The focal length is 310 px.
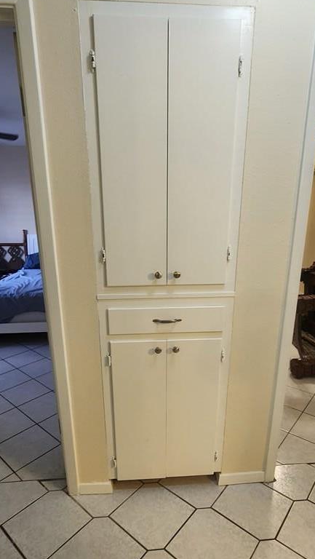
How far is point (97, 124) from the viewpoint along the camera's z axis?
1.24 m

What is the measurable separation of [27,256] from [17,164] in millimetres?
1636

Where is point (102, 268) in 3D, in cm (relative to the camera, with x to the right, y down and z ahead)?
(-23, -4, 133)

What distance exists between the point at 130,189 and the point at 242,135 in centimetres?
48

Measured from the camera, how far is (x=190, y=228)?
4.33 ft

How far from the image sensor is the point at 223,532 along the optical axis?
1.32 metres

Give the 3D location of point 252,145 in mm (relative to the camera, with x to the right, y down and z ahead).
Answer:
(373, -516, 1305)

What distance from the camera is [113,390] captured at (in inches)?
56.1

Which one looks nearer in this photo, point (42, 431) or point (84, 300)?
point (84, 300)

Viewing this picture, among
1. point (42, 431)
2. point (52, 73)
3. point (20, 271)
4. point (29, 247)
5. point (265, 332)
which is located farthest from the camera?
point (29, 247)

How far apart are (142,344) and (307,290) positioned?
2610 millimetres

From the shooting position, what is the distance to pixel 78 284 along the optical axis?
1344mm

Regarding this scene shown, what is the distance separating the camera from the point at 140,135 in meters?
1.25

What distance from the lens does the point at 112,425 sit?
1.47 meters

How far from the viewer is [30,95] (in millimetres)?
1210

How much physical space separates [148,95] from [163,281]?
0.69 metres

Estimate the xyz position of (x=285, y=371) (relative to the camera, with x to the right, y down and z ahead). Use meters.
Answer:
(0.62, 0.45, 1.47)

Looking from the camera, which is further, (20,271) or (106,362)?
(20,271)

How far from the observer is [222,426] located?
1.52m

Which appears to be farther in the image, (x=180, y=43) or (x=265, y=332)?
(x=265, y=332)

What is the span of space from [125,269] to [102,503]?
3.95 feet

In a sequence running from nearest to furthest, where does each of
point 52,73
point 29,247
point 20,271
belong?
point 52,73, point 20,271, point 29,247

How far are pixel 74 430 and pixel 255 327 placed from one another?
101 cm
